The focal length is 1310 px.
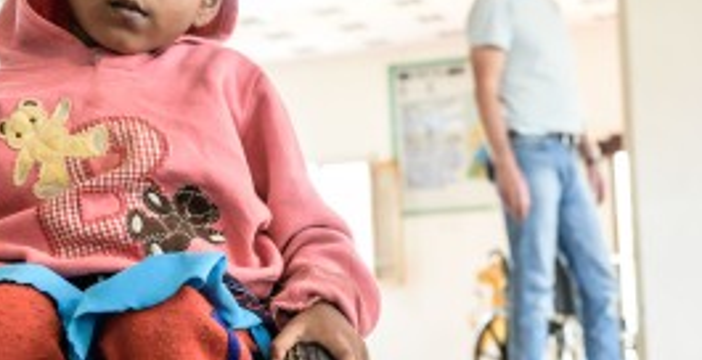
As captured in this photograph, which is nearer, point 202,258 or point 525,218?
point 202,258

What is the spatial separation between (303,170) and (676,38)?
3493 mm

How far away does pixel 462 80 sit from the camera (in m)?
10.9

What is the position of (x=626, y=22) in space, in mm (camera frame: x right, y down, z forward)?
(931, -531, 4474)

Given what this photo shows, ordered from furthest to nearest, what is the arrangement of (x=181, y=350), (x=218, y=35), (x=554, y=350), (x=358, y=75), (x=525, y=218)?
(x=358, y=75), (x=554, y=350), (x=525, y=218), (x=218, y=35), (x=181, y=350)

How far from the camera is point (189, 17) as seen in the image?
1214mm

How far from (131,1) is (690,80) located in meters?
3.53

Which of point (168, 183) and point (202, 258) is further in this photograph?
point (168, 183)

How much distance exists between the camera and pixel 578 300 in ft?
13.0

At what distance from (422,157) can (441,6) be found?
5.38ft

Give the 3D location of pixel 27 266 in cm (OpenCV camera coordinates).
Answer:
(-23, 6, 95)

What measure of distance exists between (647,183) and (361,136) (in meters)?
6.79

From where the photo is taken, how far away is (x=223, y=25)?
4.43 ft

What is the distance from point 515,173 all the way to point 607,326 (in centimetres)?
54

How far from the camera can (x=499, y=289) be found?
8.13m

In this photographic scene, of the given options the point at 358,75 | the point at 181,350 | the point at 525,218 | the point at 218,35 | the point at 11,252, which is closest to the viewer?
the point at 181,350

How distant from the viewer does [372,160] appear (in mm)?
11101

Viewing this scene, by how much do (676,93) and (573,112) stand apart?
0.62 m

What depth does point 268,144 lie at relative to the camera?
1185 mm

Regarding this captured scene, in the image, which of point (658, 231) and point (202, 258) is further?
point (658, 231)

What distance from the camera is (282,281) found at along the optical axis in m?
1.09

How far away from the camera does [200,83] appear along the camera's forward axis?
46.7 inches

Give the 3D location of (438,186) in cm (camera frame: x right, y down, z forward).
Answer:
(73, 6, 1098)
